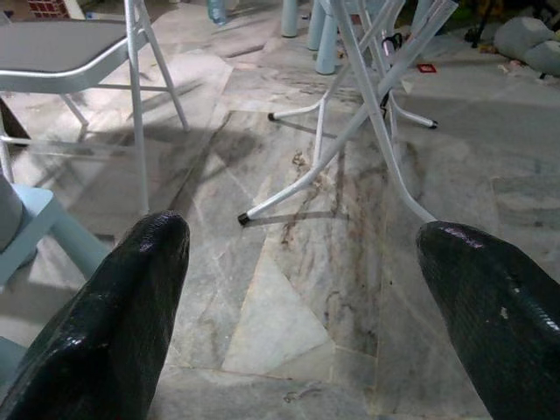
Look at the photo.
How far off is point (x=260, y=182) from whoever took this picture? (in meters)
1.067 meters

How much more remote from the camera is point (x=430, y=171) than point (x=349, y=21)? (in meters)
0.492 meters

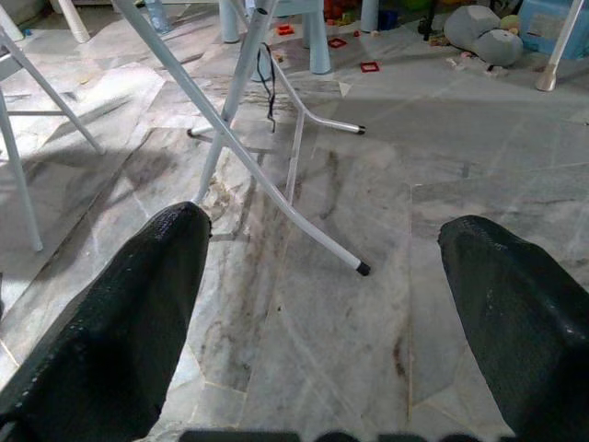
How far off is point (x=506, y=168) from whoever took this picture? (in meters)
1.071 meters

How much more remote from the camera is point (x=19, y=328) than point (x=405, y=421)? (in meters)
0.158 meters

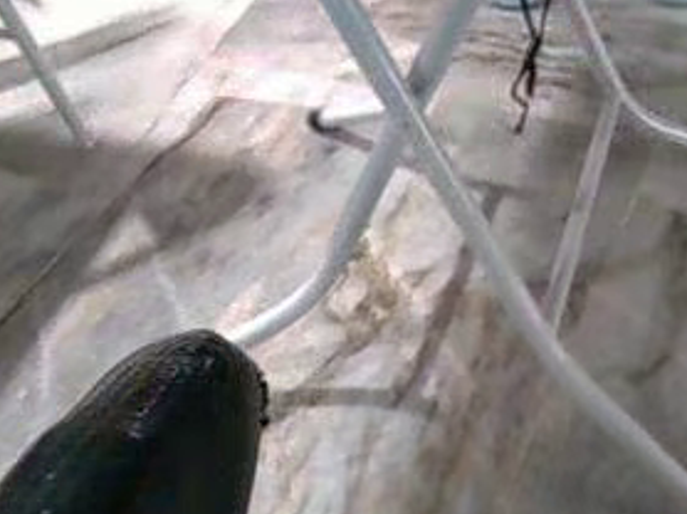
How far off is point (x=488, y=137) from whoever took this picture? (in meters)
1.298 meters

